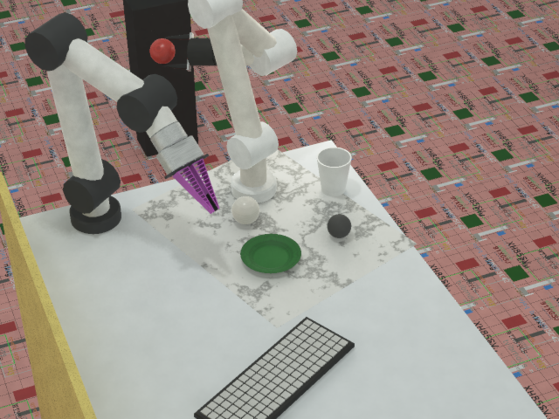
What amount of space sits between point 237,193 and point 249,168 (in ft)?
0.246

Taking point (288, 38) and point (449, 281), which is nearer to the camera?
point (288, 38)

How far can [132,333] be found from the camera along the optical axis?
2.585 metres

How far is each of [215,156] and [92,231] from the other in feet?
5.282

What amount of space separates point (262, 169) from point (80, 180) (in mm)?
437

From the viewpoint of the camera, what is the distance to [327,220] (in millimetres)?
2878

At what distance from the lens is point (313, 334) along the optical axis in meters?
2.551

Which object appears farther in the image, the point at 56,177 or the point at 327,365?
the point at 56,177

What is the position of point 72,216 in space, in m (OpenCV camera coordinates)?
(-0.490, 0.018, 2.847)

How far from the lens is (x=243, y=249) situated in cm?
277.5

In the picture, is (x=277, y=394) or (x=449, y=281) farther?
(x=449, y=281)

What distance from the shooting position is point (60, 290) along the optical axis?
2694 millimetres

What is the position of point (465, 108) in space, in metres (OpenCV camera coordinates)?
(0.719, -0.389, 4.645)

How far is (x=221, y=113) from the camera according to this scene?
4.638 m

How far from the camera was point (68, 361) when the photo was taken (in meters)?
2.332

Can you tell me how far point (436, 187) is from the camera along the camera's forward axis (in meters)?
4.258

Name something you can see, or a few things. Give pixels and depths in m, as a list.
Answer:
- ball (245,209): 2.825 m

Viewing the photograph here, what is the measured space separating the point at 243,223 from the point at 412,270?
16.41 inches
